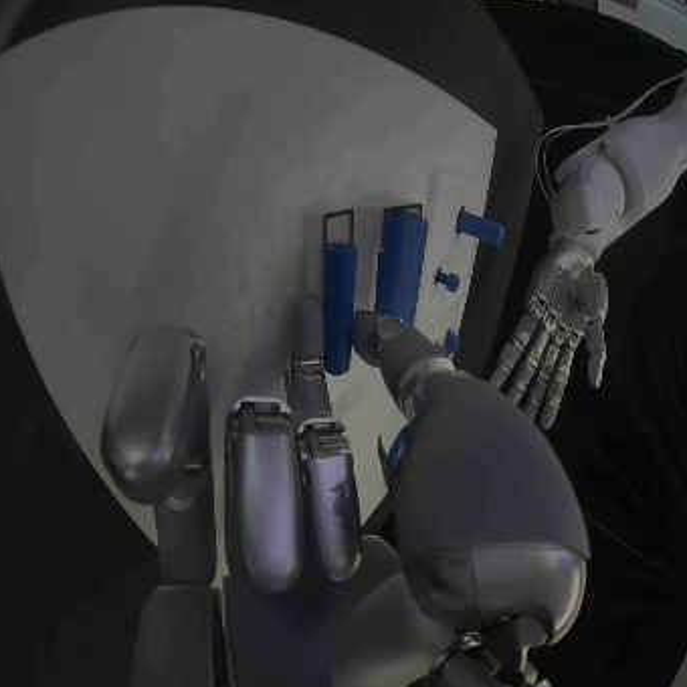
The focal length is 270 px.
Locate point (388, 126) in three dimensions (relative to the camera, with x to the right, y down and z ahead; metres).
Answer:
(0.026, -0.108, 0.149)

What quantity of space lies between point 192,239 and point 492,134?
34.0cm

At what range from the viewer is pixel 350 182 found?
0.467 feet

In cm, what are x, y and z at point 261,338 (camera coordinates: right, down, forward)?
(-4.0, -0.2, 13.2)

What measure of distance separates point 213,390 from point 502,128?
1.334 feet

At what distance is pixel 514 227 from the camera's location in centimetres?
47.5

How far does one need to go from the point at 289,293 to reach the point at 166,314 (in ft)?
0.199

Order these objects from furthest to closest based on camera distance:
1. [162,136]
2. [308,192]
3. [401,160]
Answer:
1. [401,160]
2. [308,192]
3. [162,136]

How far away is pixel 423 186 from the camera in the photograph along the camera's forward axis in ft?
0.634

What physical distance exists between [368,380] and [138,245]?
179 millimetres

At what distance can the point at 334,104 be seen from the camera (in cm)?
11.8

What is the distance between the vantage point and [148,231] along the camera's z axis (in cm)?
8.0

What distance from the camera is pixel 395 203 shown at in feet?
0.573

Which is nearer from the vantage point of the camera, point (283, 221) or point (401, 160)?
point (283, 221)

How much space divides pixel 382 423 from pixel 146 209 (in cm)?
24.8

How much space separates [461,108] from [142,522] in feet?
1.104

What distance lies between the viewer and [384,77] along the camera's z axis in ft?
0.438

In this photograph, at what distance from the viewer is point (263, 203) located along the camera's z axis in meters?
0.111

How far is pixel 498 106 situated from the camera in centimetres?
26.0

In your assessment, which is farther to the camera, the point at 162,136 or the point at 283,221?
the point at 283,221

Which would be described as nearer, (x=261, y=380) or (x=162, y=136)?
(x=162, y=136)

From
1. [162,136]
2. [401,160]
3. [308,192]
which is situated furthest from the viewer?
[401,160]

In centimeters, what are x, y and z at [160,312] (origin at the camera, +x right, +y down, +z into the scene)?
(-6.9, -1.1, 9.1)
